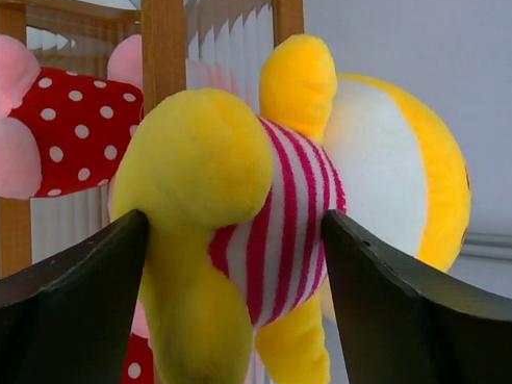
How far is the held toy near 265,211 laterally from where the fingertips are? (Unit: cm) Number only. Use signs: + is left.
-1.0
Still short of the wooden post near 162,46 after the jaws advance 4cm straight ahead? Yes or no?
Yes.
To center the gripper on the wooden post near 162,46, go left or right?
left
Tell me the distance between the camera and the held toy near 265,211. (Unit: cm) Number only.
12.7
